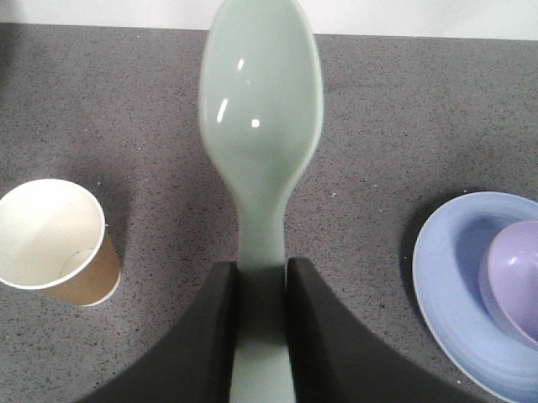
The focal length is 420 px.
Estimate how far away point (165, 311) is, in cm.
42.2
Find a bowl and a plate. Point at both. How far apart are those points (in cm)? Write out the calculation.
Bowl: at (508, 266), depth ≈ 46.1 cm
Plate: at (455, 237), depth ≈ 46.9 cm
Difference across the image ≈ 6.3 cm
Depth difference = 46.9 − 46.1 = 0.8 cm
Total distance = √(difference across the image² + depth difference²) = √(6.3² + 0.8²) = 6.4 cm
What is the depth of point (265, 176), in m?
0.13
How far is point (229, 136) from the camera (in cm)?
14.2
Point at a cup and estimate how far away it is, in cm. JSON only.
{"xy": [56, 249], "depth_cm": 40.0}
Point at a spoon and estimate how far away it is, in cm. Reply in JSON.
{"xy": [261, 105], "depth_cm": 16.1}
